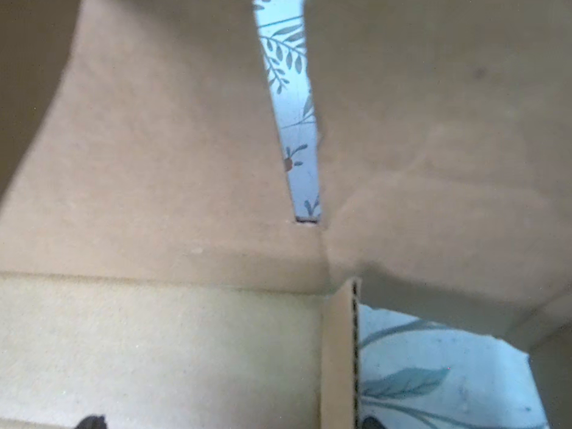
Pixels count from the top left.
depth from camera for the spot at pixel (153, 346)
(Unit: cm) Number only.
15

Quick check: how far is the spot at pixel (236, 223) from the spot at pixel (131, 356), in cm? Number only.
7

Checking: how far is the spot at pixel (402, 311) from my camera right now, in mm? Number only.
149

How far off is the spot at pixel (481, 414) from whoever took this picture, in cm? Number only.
14

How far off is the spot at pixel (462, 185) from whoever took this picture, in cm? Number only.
10

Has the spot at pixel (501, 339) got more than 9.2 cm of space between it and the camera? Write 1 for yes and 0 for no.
1

